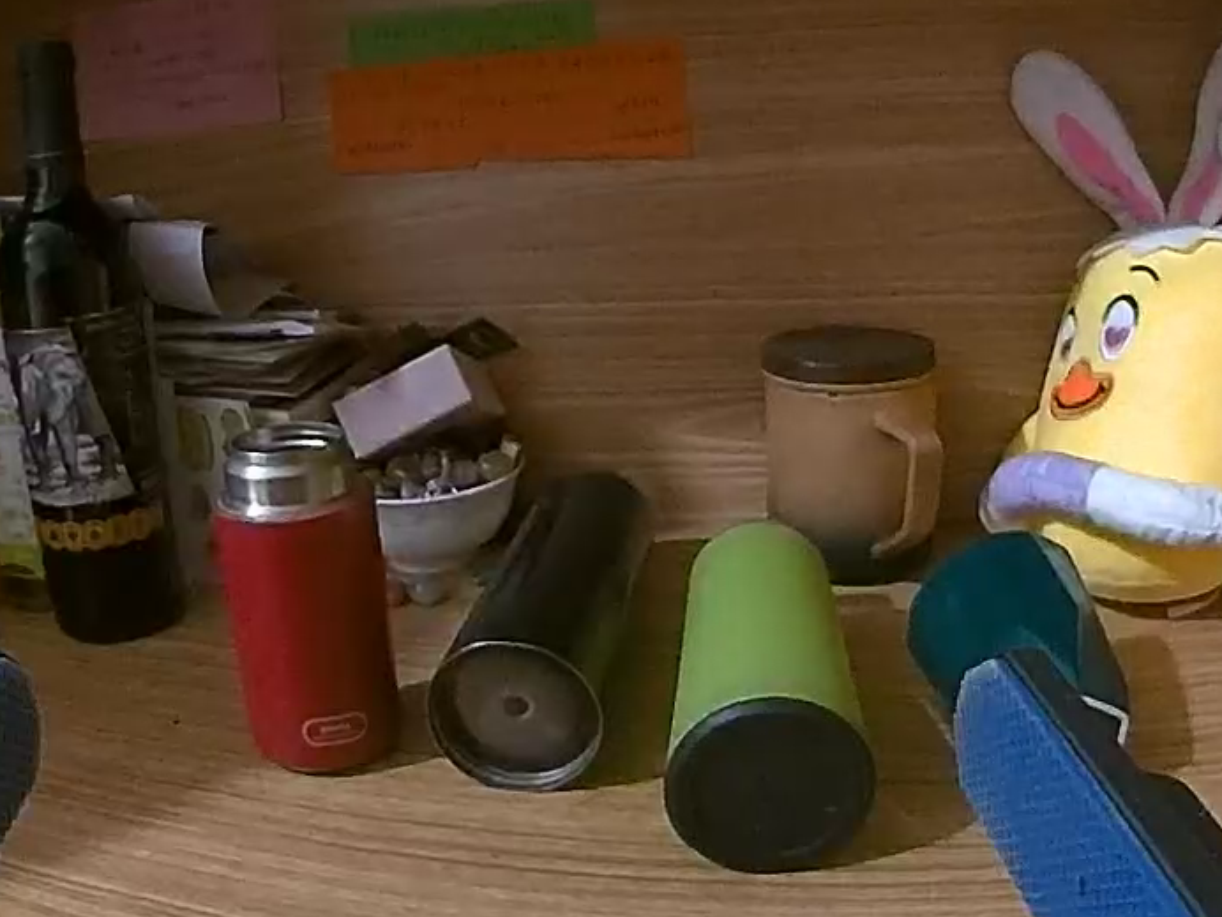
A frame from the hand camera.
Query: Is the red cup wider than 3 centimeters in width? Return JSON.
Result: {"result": true}
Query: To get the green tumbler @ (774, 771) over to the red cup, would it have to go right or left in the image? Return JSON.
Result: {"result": "left"}
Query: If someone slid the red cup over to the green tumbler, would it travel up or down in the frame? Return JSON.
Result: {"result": "down"}
